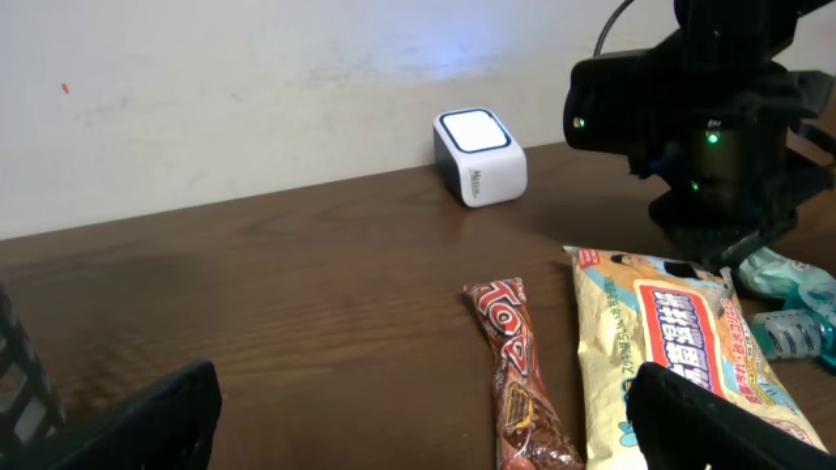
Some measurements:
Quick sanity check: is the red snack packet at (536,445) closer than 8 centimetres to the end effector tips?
No

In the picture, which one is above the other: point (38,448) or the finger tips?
The finger tips

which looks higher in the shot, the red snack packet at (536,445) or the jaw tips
The jaw tips

